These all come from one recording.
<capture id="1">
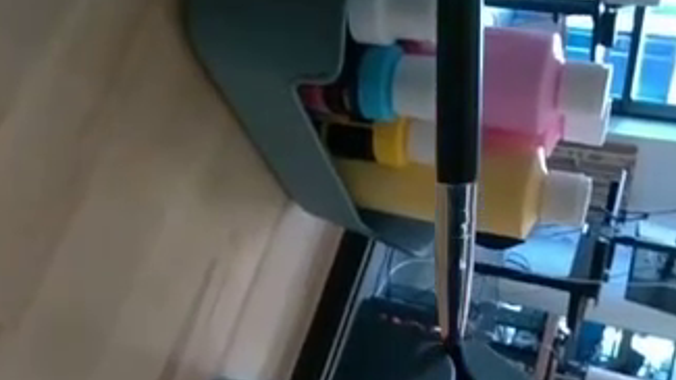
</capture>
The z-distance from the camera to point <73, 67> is 24.3cm.
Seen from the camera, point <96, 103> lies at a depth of 25.5cm.
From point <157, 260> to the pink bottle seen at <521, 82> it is 18.5cm.
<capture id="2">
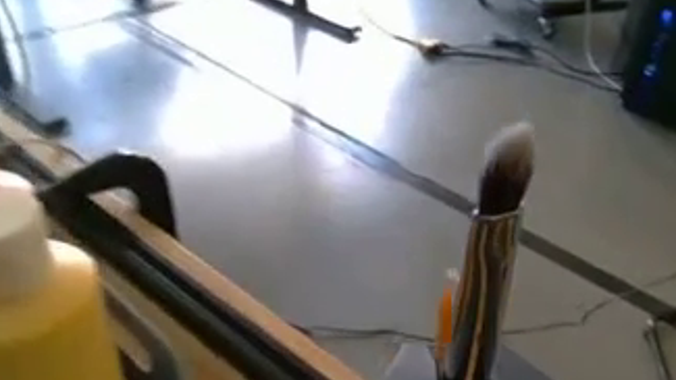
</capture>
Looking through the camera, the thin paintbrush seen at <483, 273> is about 8.7cm away.
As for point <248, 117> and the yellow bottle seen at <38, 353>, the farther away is point <248, 117>.
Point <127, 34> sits 300.7cm from the camera.
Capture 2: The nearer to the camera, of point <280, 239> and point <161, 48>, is point <280, 239>.
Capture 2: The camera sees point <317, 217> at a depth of 197.6cm.
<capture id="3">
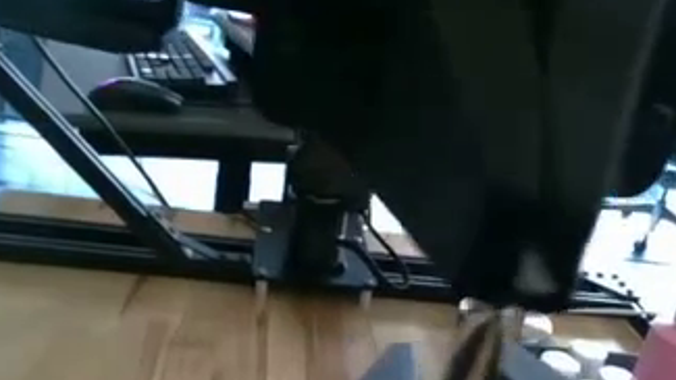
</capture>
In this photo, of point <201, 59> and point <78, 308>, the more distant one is point <201, 59>.
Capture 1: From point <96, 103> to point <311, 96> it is 9.6cm.
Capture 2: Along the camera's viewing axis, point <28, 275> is 21.1cm out.
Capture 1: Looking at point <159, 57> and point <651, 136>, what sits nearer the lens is point <159, 57>.
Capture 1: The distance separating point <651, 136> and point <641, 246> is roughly 122.3cm.
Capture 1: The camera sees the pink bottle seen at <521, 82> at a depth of 31.9cm.
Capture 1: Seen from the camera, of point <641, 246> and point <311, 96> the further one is point <641, 246>.
